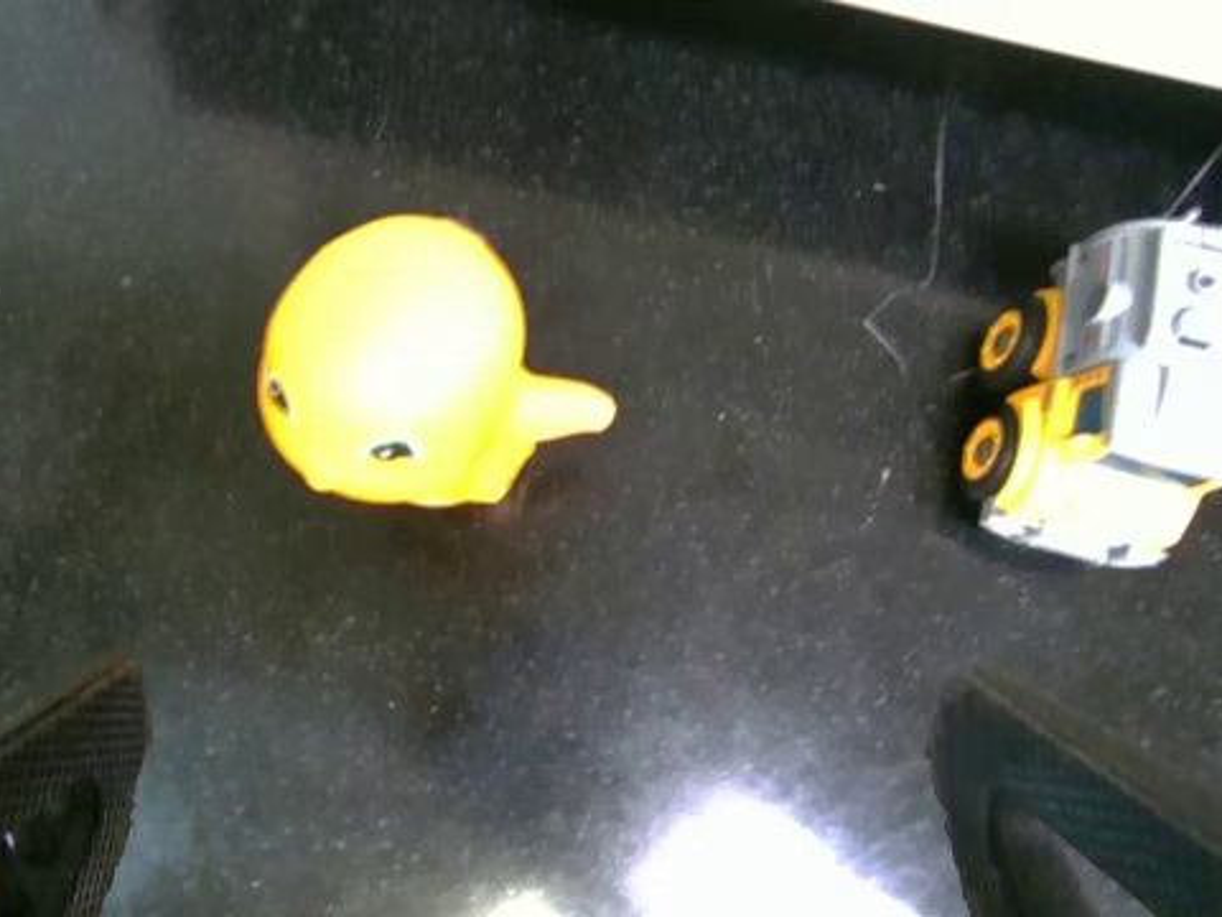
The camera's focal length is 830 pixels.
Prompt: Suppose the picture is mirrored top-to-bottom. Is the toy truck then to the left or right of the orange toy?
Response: right

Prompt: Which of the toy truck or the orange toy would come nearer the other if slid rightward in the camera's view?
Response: the orange toy

